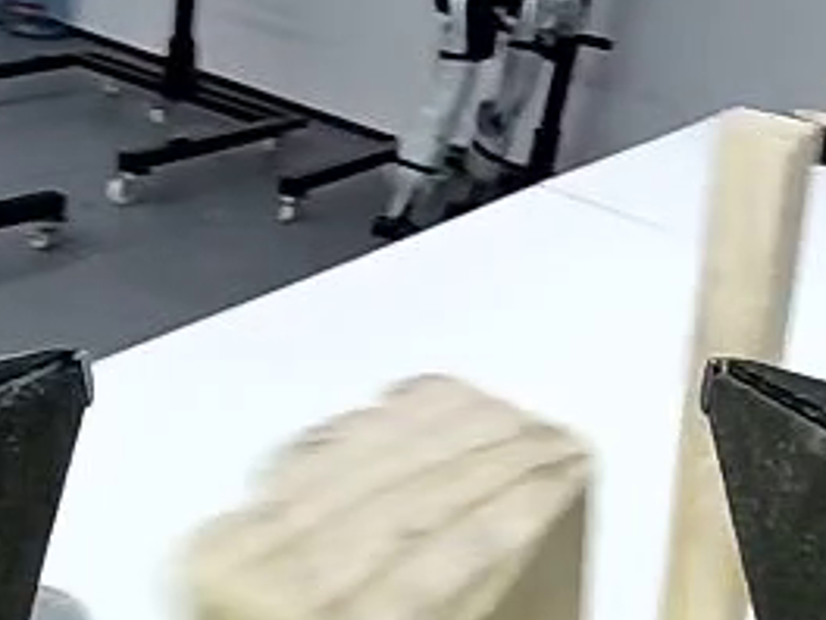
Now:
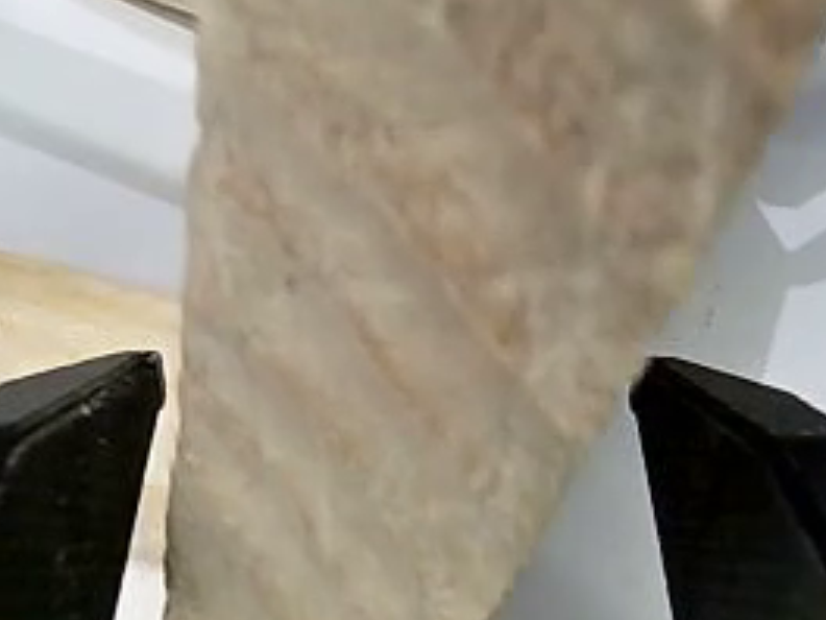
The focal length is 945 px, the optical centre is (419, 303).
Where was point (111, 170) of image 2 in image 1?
out of view
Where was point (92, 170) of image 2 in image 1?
out of view
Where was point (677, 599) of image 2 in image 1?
on the gripper
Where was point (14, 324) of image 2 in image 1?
out of view
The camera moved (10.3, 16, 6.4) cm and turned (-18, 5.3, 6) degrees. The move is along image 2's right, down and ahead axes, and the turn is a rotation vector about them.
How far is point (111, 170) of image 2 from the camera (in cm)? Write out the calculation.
Match in image 1: out of view, so can't triangulate
Depth ≈ 23.7 cm
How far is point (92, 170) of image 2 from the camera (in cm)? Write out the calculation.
Match in image 1: out of view, so can't triangulate
Depth ≈ 23.5 cm
